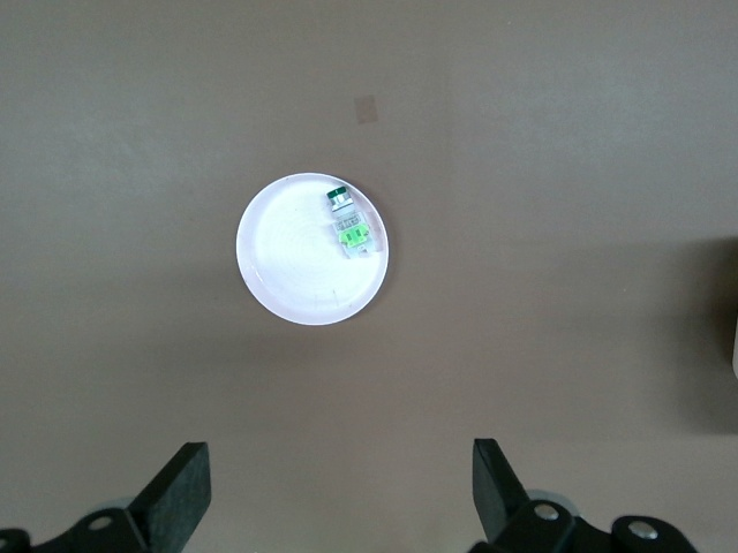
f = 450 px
Find the true width of the plate. about 0.186 meters
What's the distance to the component from the camera position? about 0.524 meters
